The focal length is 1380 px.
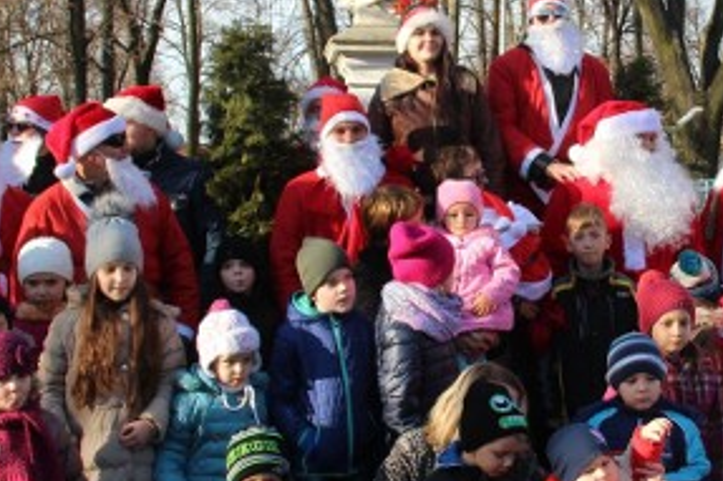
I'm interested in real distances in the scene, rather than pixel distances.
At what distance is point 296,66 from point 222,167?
20193mm

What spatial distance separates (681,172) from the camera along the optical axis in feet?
21.7

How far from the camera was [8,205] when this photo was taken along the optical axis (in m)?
6.38

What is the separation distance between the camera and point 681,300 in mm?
5290

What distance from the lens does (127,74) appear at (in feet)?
79.0

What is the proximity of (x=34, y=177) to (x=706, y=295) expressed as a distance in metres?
3.48

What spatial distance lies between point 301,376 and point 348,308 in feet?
1.04

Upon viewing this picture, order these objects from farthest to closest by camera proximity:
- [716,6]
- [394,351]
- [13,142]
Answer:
1. [716,6]
2. [13,142]
3. [394,351]

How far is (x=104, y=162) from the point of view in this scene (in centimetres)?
612

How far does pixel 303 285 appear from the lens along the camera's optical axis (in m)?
5.57

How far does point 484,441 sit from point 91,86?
32.0m

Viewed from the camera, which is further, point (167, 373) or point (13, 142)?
point (13, 142)

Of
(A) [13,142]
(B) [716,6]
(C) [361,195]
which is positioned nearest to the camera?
(C) [361,195]

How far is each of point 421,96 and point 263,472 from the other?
2654mm

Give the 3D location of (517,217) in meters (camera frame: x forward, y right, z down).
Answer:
(6.08, 0.69, -0.10)

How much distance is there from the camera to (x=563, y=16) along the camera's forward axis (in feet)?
24.1

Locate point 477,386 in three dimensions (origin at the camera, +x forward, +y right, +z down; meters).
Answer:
(4.71, 0.40, 0.50)

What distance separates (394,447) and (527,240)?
4.90 ft

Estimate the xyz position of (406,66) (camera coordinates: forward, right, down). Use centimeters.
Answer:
(699, 23, -88)

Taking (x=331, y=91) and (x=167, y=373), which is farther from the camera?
(x=331, y=91)

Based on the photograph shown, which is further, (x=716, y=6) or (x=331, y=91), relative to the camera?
(x=716, y=6)

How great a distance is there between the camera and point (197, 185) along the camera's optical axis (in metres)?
6.83

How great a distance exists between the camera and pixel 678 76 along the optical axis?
1006 cm
